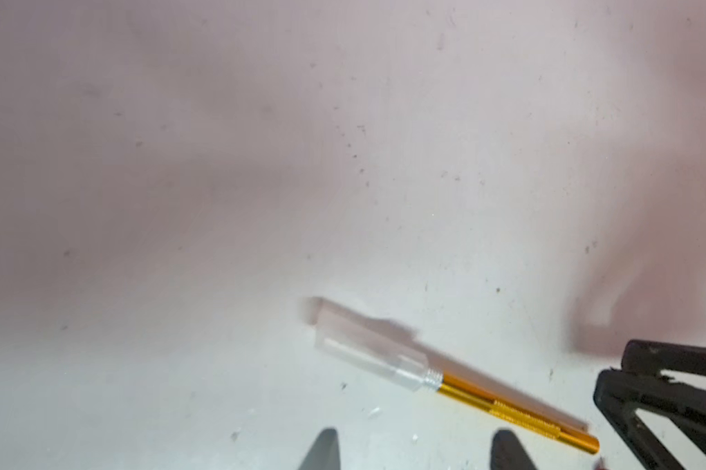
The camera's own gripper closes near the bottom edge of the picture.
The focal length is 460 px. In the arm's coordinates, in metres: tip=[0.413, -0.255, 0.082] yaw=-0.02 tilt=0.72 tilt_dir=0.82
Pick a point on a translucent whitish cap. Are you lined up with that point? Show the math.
Translucent whitish cap: at (345, 336)
Going straight down, the gripper lands at: (312, 369)
Error right in the image ~ 0.011 m
Error up in the image ~ 0.009 m
Image right, in the arm's axes = (cos(yaw), sin(yaw)) = (cos(-0.02), sin(-0.02)) = (1.000, -0.020)
Image up, in the arm's axes = (-sin(yaw), cos(yaw)) = (0.020, 1.000)
Move = error right * image right + error up * image up = 0.011 * (1.000, -0.020) + 0.009 * (0.020, 1.000) = (0.011, 0.009) m
New position = tip + move = (0.413, -0.255) + (0.011, 0.009) = (0.424, -0.246) m
Distance to move = sqrt(0.011**2 + 0.009**2) = 0.014 m
Lined up (within 0.02 m)? 0.014 < 0.02, so yes
